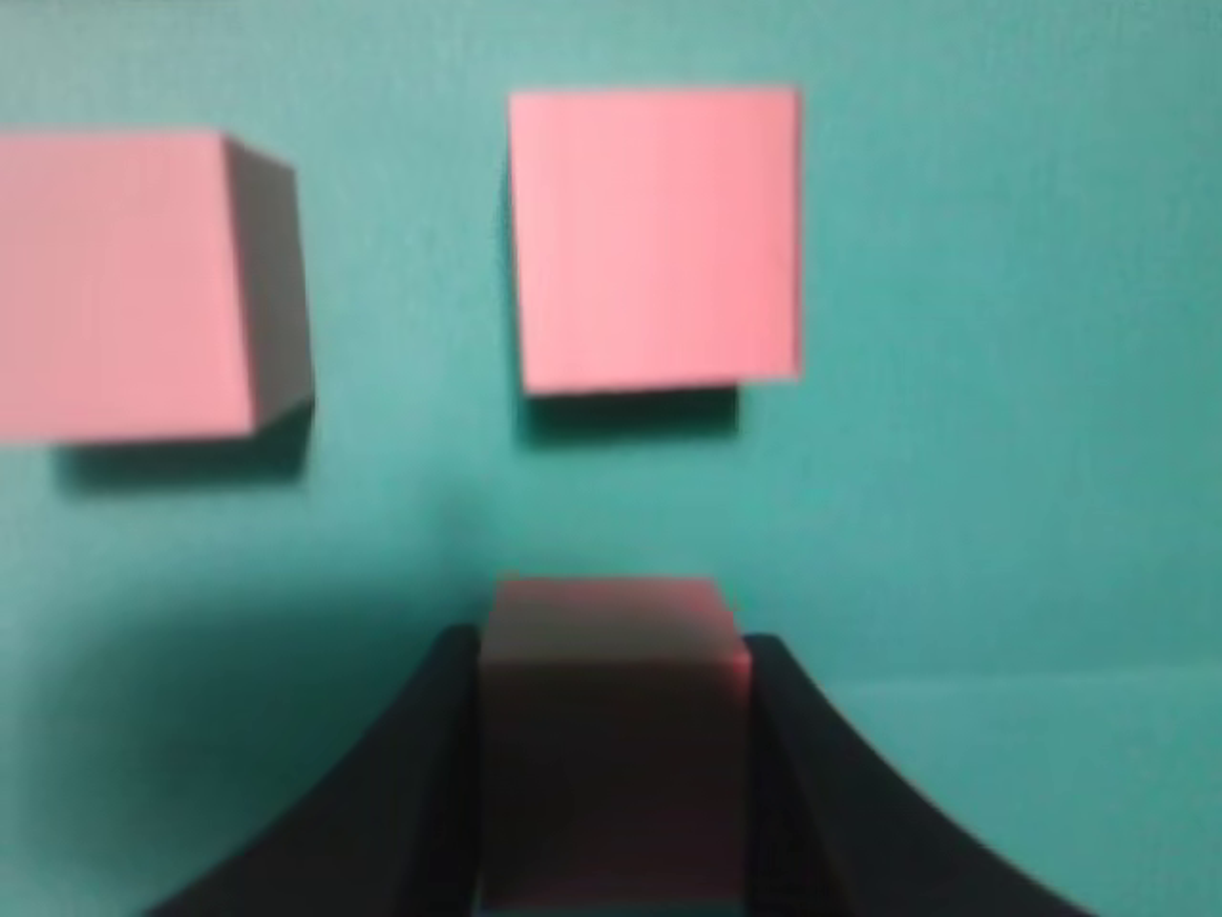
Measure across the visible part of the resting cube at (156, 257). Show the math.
Actual size ≈ 2.9 cm
Edges: (156, 132), (156, 438)
Size in pixels = 438 − 132 = 306 px
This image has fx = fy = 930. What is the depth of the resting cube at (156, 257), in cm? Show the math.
Distance = focal length × actual size ÷ size in pixels = 930 × 2.9 ÷ 306 = 8.8 cm
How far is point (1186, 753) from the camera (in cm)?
14.5
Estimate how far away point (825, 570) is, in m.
0.135
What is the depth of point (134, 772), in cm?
13.0
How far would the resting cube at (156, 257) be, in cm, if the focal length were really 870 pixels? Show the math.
Distance = focal length × actual size ÷ size in pixels = 870 × 2.9 ÷ 306 = 8.2 cm
